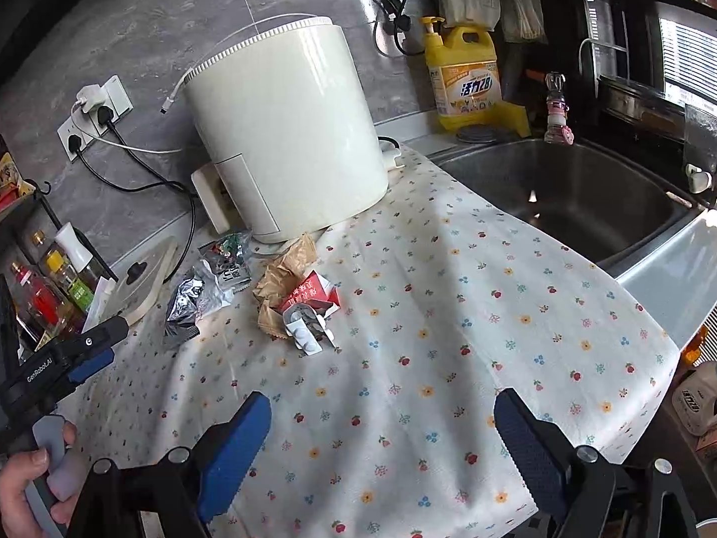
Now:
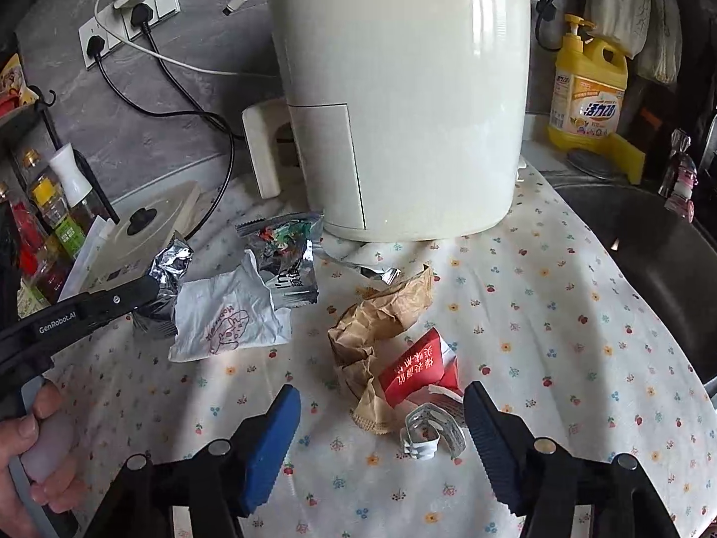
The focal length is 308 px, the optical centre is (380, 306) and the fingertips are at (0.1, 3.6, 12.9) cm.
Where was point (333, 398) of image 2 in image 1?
[262, 333]
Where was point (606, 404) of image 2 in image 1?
[454, 287]
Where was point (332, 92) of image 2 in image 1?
[234, 148]
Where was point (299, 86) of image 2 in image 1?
[214, 151]
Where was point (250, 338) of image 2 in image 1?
[210, 311]
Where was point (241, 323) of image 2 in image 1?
[204, 305]
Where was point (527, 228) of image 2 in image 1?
[402, 197]
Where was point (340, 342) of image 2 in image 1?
[260, 295]
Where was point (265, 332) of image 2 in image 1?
[216, 302]
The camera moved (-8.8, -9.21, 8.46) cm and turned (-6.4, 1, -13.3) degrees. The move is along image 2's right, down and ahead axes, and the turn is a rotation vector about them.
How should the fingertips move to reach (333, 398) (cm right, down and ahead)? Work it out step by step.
Match in image 1: (262, 333)
Lens distortion: small
With the camera's turn undone = (262, 333) rotated by (6.4, -1, 13.3) degrees = (257, 270)
Shift in y = 270 − 398 = -128 px
Pixels from centre = 270 − 306 = -36 px
Depth = (focal length × move down − pixels from centre × move ahead) ÷ shift = (308 × (-9.21) − (-36) × 8.46) ÷ (-128) = (-2836.68 − (-304.56)) ÷ (-128) = -2532.12 ÷ (-128) = 19.8 cm
Right of the camera ≈ -3.1 cm
Down from the camera ≈ 6.1 cm
Offset = (right, down, depth) − fingertips = (-3.1, 6.1, 19.8) − (0.1, 3.6, 12.9) = (-3.2, 2.5, 6.9) cm
If I closed now, would that point be between the fingertips? no
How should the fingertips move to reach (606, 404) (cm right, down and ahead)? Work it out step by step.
Match in image 1: (454, 287)
Lens distortion: too large to triangulate
Depth ≈ 15.4 cm
Right of the camera ≈ 14.8 cm
Down from the camera ≈ 6.4 cm
Offset = (right, down, depth) − fingertips = (14.8, 6.4, 15.4) − (0.1, 3.6, 12.9) = (14.7, 2.8, 2.5) cm
If I closed now, would that point be between the fingertips? no
